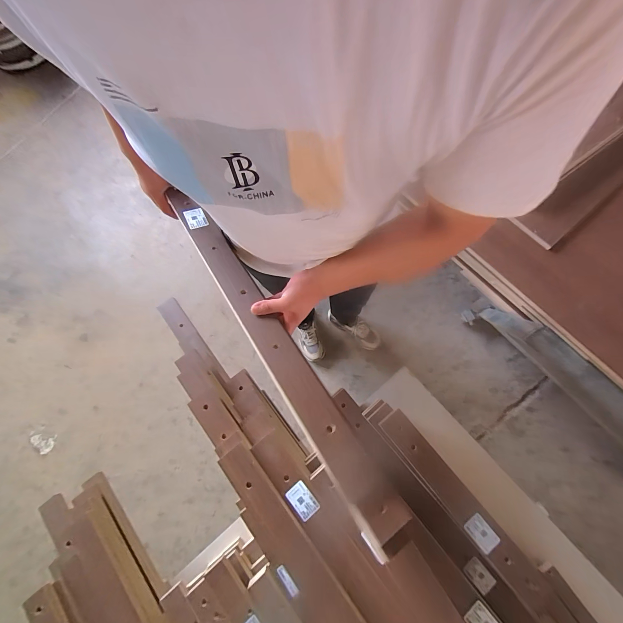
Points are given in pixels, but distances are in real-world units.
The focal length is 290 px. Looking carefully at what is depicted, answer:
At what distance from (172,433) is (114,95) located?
1.349 m

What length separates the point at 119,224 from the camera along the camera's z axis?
179.4 cm

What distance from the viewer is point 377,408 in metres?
0.680

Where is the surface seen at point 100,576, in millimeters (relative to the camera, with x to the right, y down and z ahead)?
(-439, 552, 611)

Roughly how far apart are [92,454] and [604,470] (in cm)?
212.0

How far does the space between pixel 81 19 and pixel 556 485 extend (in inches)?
72.50

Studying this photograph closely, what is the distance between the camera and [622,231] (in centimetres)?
100.2

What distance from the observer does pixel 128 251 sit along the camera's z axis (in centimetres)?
170.7

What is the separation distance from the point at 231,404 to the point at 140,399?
93.7 cm

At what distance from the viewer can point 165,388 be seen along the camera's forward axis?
1381mm

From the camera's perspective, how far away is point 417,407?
2.576 ft

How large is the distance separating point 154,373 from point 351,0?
154.6cm

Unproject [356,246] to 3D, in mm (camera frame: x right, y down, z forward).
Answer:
(70, -100, 456)

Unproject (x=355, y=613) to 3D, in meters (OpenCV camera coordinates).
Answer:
(0.073, 0.499, 0.485)

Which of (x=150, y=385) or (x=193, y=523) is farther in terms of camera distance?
(x=150, y=385)

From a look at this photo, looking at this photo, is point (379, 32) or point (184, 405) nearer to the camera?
point (379, 32)

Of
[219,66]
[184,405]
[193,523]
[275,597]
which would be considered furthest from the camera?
[184,405]

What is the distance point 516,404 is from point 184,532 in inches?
59.02

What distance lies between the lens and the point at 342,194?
0.900 ft

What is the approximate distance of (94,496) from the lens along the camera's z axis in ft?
2.157

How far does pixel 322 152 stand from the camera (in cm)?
22.8

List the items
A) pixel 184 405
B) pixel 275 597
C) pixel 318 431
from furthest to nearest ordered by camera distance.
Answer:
pixel 184 405
pixel 275 597
pixel 318 431

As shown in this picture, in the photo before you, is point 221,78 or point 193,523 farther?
point 193,523
